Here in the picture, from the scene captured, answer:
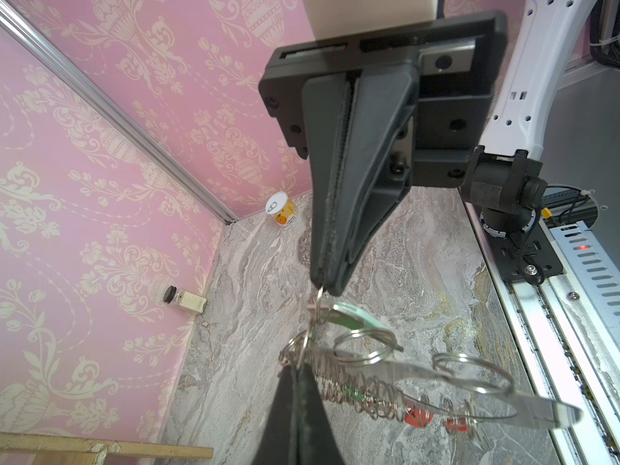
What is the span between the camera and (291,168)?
799 mm

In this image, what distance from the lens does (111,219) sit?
626 millimetres

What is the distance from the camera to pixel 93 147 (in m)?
0.625

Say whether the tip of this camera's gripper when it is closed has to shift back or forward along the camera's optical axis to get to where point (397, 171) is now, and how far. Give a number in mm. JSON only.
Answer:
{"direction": "forward", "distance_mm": 34}

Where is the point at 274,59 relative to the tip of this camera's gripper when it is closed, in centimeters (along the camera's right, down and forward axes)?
(-1.2, -12.8, 3.0)

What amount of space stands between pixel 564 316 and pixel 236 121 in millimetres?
731

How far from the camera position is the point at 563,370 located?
0.334 metres

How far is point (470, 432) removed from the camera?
334 millimetres

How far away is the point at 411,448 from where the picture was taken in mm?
364

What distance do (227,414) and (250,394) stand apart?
2.50 inches

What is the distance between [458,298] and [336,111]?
42.1 cm

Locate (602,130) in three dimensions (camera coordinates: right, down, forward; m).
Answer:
(0.481, -0.157, 0.452)

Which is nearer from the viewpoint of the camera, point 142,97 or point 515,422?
point 515,422

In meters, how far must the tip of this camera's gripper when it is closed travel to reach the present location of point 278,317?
0.519

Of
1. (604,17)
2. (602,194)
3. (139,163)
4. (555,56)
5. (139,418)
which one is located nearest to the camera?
(555,56)

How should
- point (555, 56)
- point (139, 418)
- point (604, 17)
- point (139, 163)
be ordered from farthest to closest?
point (139, 163), point (139, 418), point (604, 17), point (555, 56)

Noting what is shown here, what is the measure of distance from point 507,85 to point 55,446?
713mm

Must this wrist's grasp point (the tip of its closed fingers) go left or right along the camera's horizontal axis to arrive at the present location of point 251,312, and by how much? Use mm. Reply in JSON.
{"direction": "left", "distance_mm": 142}

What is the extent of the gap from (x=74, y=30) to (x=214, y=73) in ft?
1.000

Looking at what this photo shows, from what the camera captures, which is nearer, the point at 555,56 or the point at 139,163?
the point at 555,56

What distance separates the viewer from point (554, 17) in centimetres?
30.8

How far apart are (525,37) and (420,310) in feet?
1.225

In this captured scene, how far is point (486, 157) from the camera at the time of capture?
14.35 inches

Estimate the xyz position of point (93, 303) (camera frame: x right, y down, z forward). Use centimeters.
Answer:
(-47.9, 14.6, 55.7)

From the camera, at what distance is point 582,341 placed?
1.107 ft

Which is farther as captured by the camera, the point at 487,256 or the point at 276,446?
the point at 487,256

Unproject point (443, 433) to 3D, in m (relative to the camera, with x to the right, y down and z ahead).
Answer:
(0.175, 0.247, 0.358)
